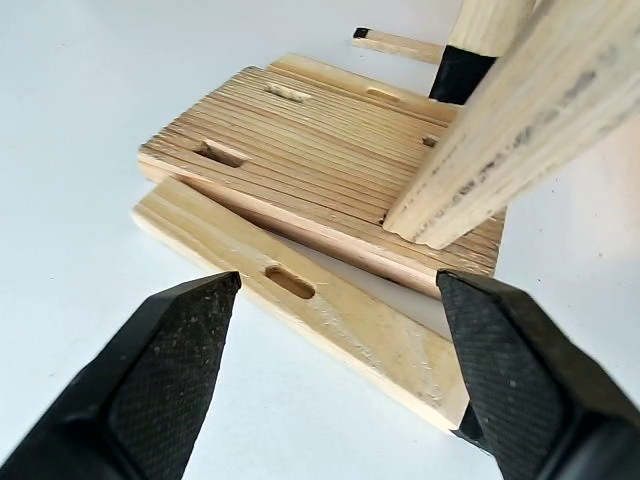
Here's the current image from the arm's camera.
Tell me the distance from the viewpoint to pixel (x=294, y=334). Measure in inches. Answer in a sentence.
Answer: Along the camera's viewing axis, pixel (x=294, y=334) is 6.7 in out.
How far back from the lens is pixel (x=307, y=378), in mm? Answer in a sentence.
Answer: Pixel (x=307, y=378) has a depth from the camera of 158 mm.
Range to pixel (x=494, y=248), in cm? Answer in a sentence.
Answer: Pixel (x=494, y=248) is at a depth of 17.5 cm.
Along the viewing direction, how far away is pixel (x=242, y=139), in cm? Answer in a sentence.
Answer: Relative to the camera, pixel (x=242, y=139) sits at a depth of 20.6 cm.
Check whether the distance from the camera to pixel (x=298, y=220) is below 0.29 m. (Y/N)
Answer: Y.
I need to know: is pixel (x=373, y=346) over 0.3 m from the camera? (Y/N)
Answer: N.
